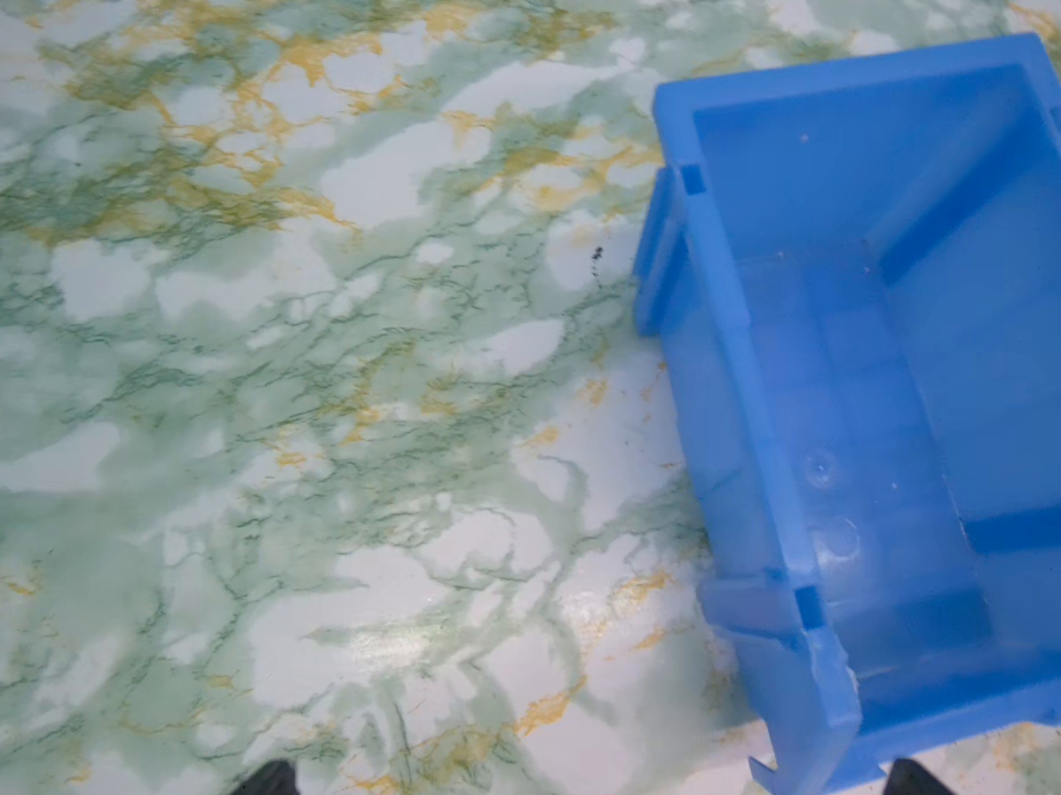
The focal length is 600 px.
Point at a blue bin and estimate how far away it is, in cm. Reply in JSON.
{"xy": [985, 547], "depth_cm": 28.5}
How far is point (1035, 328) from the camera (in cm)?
23.8
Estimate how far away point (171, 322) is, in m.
0.289
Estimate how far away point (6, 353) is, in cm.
28.0
